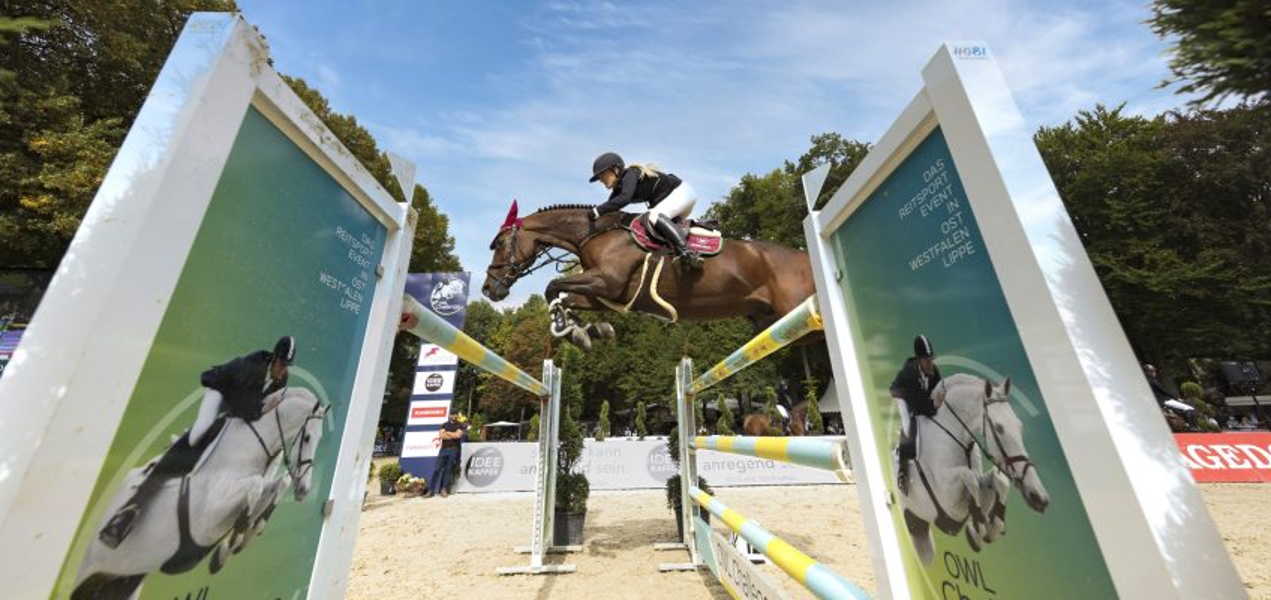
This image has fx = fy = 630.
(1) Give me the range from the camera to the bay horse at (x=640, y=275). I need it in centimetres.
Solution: approximately 392.3 centimetres
